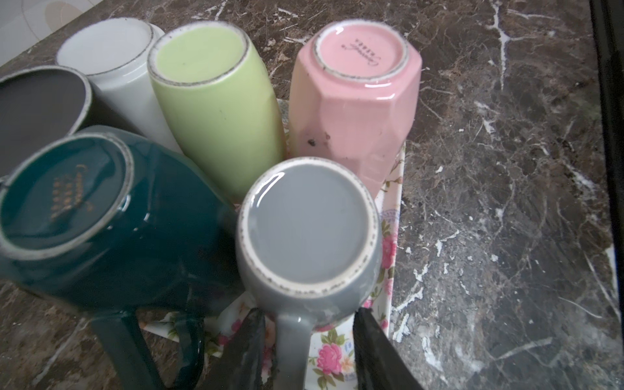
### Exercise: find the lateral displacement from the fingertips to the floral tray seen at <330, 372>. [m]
right: 0.014 meters

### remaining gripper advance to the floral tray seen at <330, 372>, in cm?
1.6 centimeters

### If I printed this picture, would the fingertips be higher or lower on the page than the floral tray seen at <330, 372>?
higher

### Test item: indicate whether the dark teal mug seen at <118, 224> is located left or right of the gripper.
left

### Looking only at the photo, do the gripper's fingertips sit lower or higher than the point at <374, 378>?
higher

